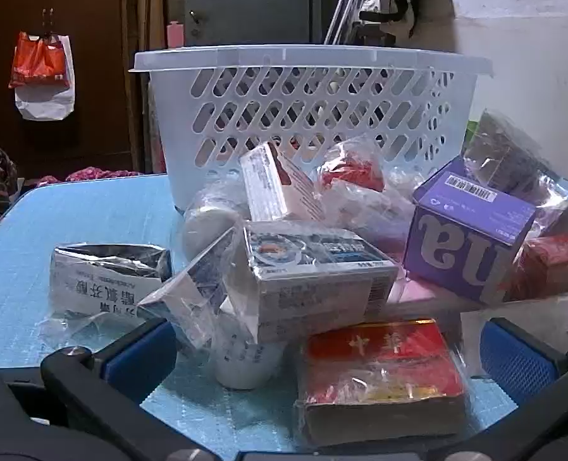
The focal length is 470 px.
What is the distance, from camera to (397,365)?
16.9 centimetres

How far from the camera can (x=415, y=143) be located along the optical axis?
0.363 meters

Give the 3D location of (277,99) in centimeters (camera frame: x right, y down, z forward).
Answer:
(-0.5, -9.6, 33.7)

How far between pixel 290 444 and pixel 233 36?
2.757m

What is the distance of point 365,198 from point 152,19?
267.1cm

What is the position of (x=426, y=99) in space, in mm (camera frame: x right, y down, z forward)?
(109, -102, 345)

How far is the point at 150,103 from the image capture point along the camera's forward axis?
251.2 cm

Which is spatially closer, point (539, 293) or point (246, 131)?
point (539, 293)

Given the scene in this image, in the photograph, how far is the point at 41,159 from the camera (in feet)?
7.510

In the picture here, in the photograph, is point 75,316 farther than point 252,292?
Yes

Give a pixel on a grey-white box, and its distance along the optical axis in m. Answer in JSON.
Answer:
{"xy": [315, 279], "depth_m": 0.170}

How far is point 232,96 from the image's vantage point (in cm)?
33.4

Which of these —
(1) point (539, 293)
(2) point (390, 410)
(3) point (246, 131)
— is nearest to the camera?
(2) point (390, 410)

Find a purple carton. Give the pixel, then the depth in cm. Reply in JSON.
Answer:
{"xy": [467, 244], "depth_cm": 19.4}

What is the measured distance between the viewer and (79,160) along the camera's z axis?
7.694 ft

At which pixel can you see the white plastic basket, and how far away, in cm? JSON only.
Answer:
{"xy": [322, 102], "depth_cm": 34.0}

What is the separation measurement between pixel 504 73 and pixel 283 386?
45.44 inches

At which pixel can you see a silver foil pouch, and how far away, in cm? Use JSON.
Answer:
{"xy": [107, 279], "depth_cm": 21.2}

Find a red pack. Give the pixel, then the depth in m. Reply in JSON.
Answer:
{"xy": [382, 383], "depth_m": 0.161}

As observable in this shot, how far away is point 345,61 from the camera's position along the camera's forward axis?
0.316 meters

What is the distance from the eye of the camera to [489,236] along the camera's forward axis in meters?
0.187

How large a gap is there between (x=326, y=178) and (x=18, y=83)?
2378 millimetres
